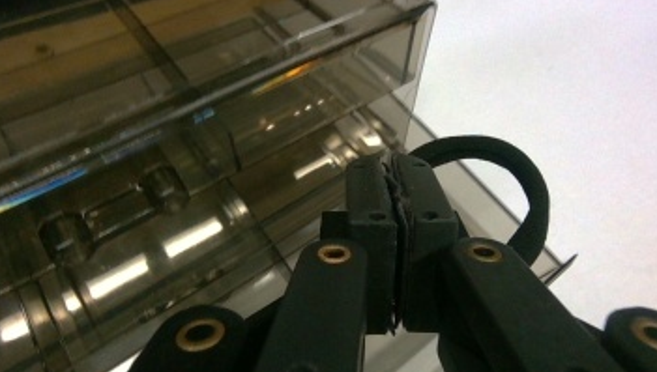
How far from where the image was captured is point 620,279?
187 millimetres

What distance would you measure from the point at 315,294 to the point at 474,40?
28.2cm

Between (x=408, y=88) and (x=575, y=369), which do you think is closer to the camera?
(x=575, y=369)

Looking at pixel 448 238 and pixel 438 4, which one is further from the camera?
pixel 438 4

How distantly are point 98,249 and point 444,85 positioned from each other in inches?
8.84

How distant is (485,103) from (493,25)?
90 mm

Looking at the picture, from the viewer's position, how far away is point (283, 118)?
129 mm

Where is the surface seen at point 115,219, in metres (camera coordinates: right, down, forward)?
(-0.055, 0.009, 0.107)

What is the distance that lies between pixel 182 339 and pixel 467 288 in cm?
4.4

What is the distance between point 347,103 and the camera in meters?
0.145

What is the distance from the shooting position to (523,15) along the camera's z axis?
31.1 centimetres

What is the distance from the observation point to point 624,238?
0.199m

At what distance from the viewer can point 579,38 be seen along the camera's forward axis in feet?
0.967

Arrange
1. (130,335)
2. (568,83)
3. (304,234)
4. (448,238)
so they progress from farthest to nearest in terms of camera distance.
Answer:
1. (568,83)
2. (304,234)
3. (130,335)
4. (448,238)

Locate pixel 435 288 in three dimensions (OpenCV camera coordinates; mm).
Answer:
(21, 20, 80)

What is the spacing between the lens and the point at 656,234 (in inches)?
7.89

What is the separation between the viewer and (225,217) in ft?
0.486

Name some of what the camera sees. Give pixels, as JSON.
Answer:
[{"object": "black elastic hair band", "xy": [513, 184]}]
